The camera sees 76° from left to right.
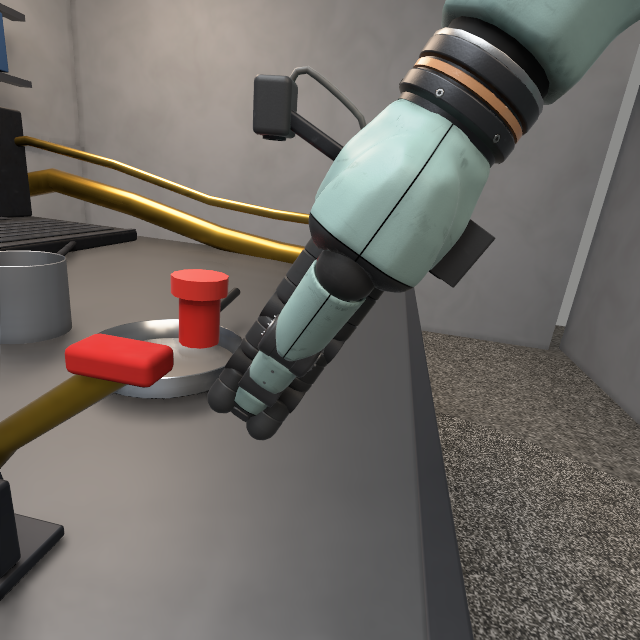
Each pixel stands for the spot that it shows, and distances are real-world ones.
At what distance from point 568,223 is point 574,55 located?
356.0 centimetres

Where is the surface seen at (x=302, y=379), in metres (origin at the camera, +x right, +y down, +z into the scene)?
(-0.011, 0.037, 0.255)

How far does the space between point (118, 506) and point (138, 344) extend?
25.3 centimetres

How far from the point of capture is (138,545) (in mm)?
369

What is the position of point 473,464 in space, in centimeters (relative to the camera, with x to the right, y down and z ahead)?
(68.6, 64.6, 182.9)

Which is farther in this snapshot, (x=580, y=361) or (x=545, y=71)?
(x=580, y=361)

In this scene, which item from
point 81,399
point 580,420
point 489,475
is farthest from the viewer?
point 580,420

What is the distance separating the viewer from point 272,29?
123.45 inches

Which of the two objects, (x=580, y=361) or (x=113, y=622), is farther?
(x=580, y=361)

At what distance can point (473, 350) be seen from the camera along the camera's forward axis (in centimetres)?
324.8

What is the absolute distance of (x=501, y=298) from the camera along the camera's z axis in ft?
11.153

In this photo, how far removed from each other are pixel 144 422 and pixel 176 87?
3.634 m

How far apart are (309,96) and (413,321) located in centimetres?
276.5

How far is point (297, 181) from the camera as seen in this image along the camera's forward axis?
3.427 meters

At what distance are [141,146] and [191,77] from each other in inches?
28.75

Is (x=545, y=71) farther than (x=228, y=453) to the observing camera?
No

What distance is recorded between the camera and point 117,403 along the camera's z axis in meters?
0.584

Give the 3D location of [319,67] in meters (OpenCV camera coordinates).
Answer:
(-0.004, -1.944, 3.152)

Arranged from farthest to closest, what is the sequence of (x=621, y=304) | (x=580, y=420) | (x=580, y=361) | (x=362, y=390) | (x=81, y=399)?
(x=580, y=361) → (x=621, y=304) → (x=580, y=420) → (x=362, y=390) → (x=81, y=399)

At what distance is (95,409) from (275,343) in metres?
0.470

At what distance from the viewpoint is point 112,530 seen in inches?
15.00

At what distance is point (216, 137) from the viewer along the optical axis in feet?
11.297

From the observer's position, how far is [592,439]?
214.2cm
